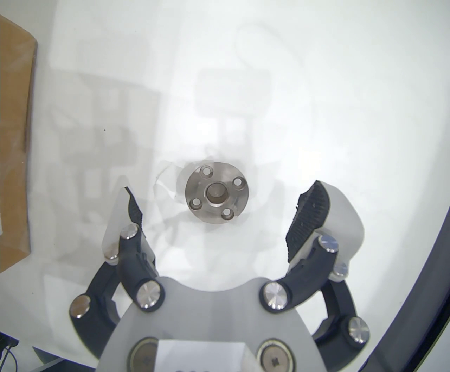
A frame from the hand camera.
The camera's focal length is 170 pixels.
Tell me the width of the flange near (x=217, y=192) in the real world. Probably around 55 millimeters.
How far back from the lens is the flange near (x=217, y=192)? Approximately 150 millimeters.
